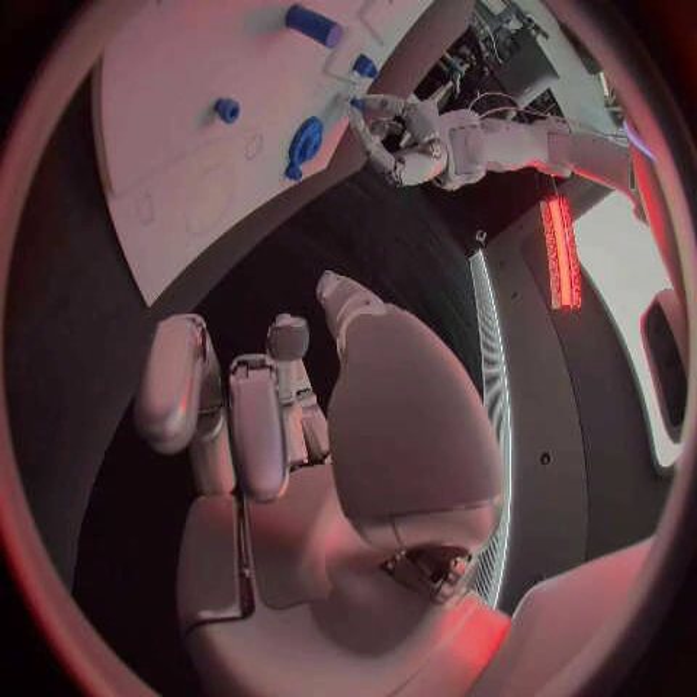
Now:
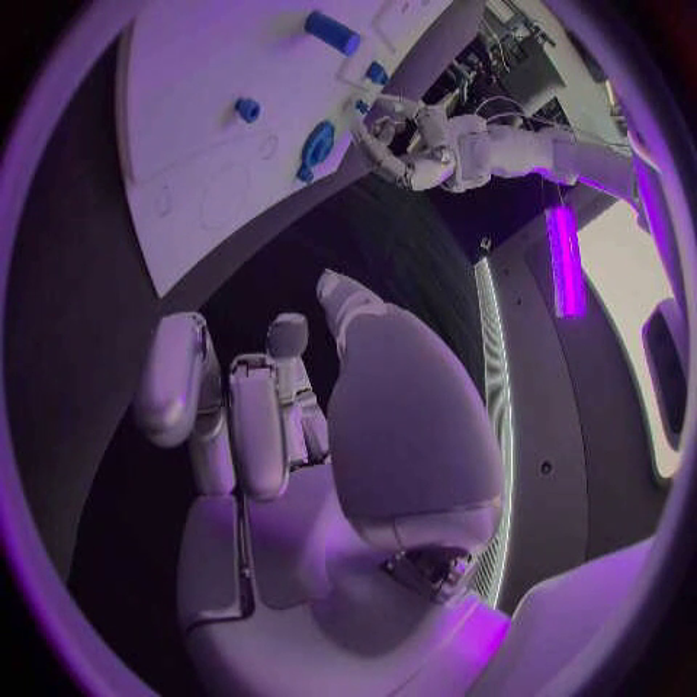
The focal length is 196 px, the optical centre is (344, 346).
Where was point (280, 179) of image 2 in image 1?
[268, 178]
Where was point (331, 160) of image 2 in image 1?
[321, 157]
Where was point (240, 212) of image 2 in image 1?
[227, 215]
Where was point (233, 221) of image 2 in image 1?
[219, 224]
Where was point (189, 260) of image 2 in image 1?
[176, 267]
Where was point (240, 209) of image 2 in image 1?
[226, 212]
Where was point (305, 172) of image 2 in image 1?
[294, 170]
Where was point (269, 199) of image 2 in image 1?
[257, 200]
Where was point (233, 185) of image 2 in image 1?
[217, 187]
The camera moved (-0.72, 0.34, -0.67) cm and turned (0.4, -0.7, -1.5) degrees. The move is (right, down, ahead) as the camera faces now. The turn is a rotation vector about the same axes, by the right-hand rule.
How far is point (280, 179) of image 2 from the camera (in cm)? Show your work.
In image 1: (268, 178)
Lens distortion: too large to triangulate
Depth ≈ 22.3 cm
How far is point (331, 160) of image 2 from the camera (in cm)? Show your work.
In image 1: (321, 157)
Lens distortion: small
Without the rotation = (321, 157) rotated by (-0.4, 0.7, 1.5) degrees = (328, 159)
Shift in x = 328 - 331 = -3 px, too small to triangulate
Depth ≈ 31.6 cm
